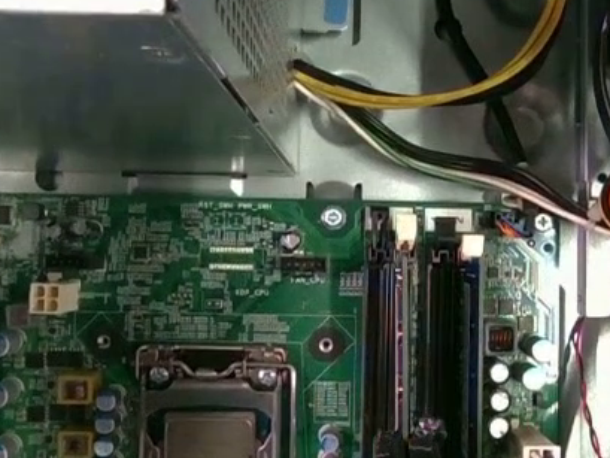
Which is the more distant of the spot at pixel (227, 51) and the processor socket at (211, 457)?

the processor socket at (211, 457)

Which is the more distant of the spot at pixel (149, 45) and the spot at pixel (243, 387)?

the spot at pixel (243, 387)

Which is the more distant of the spot at pixel (285, 187) and the metal power supply at (45, 24)?

the spot at pixel (285, 187)

Which is the more distant of the spot at pixel (134, 15) and the spot at pixel (111, 166)?

the spot at pixel (111, 166)

